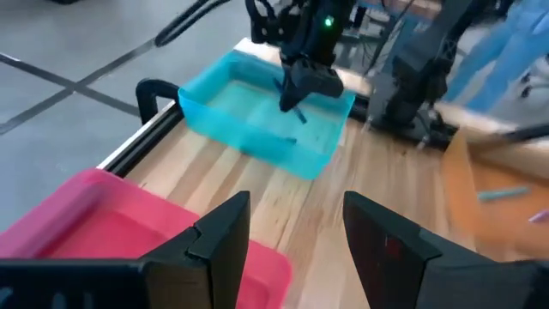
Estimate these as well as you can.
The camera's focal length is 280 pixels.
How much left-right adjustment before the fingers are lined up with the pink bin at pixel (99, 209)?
left: 231 millimetres
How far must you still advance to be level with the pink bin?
about 204 millimetres
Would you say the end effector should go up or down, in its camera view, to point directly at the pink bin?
down
